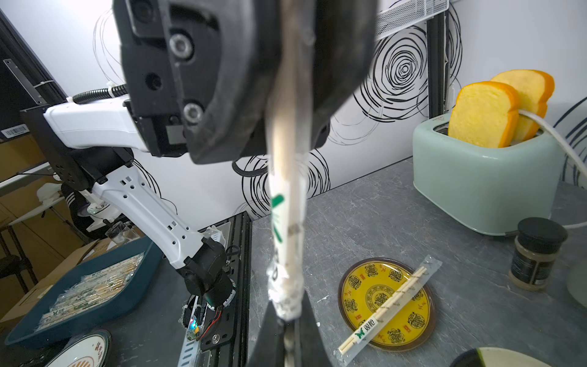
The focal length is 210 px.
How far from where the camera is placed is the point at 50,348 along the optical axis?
0.520 metres

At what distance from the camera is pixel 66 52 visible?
19.73 inches

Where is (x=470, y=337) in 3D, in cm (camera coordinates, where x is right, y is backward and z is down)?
(25.6, -28.6, 20.1)

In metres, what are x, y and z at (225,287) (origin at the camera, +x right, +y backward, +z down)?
(-0.136, -0.449, 0.214)

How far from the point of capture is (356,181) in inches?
26.44

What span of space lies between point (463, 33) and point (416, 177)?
1.330 ft

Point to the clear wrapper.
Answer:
(279, 222)

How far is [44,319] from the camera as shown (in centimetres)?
58.4

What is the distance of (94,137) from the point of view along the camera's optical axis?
26.0cm

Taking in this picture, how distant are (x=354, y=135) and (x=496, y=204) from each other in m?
0.419

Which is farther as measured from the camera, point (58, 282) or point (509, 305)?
point (58, 282)

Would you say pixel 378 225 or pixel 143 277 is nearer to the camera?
pixel 378 225

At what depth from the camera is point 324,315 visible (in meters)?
0.377

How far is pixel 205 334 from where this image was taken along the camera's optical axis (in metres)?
0.413

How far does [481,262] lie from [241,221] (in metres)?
0.610

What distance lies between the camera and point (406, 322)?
0.322 m

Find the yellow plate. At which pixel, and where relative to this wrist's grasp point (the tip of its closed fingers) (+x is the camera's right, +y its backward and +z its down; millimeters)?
(412, 327), offset (191, -218, 155)

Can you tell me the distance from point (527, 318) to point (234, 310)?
0.476m

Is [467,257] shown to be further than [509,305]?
Yes
